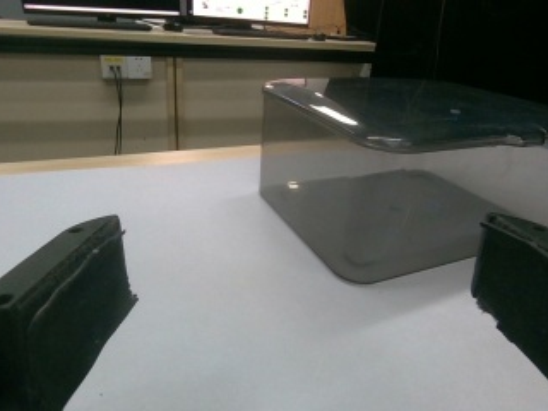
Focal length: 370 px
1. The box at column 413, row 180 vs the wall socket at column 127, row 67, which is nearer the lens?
The box
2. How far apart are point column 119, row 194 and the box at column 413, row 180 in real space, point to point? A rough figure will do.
25 cm
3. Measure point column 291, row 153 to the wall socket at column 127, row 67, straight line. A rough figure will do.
122 cm
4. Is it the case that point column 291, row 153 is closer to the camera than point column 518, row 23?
Yes
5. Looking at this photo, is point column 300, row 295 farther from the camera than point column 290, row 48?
No
